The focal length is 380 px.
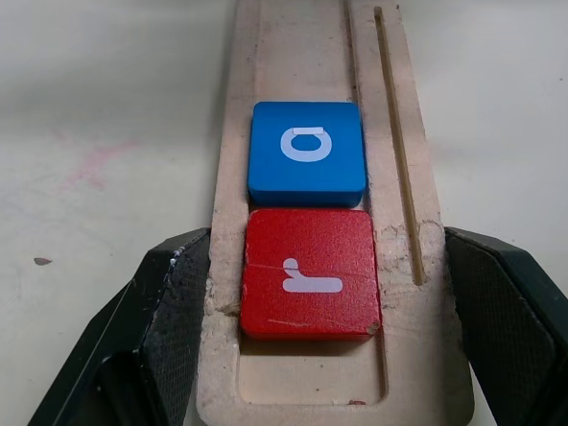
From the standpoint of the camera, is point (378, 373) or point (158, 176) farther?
point (158, 176)

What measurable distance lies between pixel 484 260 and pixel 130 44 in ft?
0.431

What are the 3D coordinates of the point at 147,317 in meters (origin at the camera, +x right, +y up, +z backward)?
(-0.023, -0.018, -0.064)

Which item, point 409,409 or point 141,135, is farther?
point 141,135

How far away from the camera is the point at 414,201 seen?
9.9 centimetres

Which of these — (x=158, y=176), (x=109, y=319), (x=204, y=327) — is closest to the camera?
(x=109, y=319)

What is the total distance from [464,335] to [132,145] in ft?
0.344

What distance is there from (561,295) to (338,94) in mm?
82

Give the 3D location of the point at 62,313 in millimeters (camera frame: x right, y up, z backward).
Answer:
(-55, -25, -93)

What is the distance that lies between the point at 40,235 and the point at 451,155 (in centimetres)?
12.0

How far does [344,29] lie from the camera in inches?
5.24

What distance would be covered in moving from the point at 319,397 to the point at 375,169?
60 millimetres

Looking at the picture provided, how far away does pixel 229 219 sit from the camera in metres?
0.100

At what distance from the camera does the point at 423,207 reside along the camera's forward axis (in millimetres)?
98

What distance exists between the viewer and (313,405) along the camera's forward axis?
0.263 feet

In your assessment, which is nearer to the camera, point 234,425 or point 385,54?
point 234,425

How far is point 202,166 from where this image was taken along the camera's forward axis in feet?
0.368

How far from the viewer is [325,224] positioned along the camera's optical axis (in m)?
0.094

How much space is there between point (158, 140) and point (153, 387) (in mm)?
76

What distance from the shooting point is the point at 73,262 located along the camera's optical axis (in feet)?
0.326

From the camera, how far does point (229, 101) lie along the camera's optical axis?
116 millimetres

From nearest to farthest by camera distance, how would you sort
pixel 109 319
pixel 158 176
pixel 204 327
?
pixel 109 319 < pixel 204 327 < pixel 158 176

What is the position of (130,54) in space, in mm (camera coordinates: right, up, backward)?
(-54, 55, -132)
